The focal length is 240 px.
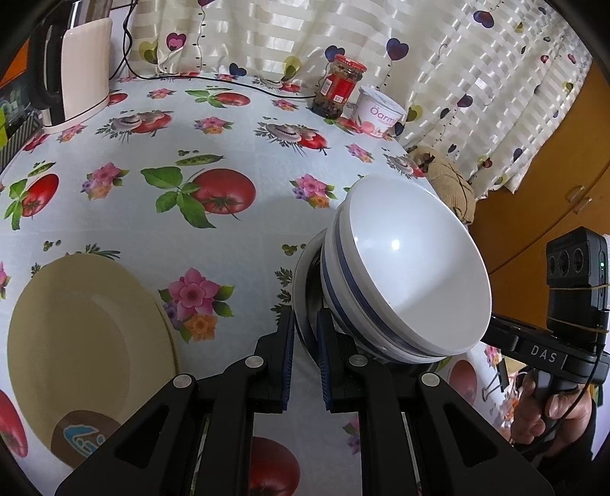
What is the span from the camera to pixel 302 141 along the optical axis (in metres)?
0.326

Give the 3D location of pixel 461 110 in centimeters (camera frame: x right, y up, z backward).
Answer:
(53.5, 49.4, -54.6)

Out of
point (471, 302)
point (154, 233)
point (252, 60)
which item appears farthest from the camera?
point (252, 60)

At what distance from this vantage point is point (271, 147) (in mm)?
289

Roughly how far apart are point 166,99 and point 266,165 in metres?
0.249

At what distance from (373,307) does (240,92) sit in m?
0.466

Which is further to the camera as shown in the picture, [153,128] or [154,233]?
[153,128]

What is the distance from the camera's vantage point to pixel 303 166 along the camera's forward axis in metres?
0.290

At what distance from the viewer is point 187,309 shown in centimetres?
15.4

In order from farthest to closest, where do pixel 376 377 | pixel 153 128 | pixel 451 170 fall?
1. pixel 451 170
2. pixel 153 128
3. pixel 376 377

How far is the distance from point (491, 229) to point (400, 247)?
97.8 centimetres

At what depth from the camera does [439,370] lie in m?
0.201

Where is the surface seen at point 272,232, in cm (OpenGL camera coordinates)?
(-2.8, 2.2, -21.7)

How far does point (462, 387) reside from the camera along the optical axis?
0.652ft

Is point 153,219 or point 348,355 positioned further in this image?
point 153,219

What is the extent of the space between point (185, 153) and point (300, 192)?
14.6 centimetres

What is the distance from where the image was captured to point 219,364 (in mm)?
143

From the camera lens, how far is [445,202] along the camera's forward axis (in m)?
0.570

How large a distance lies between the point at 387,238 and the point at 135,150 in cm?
28.7

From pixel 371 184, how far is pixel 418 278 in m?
0.070

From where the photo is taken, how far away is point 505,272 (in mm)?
710

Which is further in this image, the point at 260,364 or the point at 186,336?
the point at 186,336

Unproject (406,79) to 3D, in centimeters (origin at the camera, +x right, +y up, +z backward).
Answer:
(25.1, 42.7, -40.7)
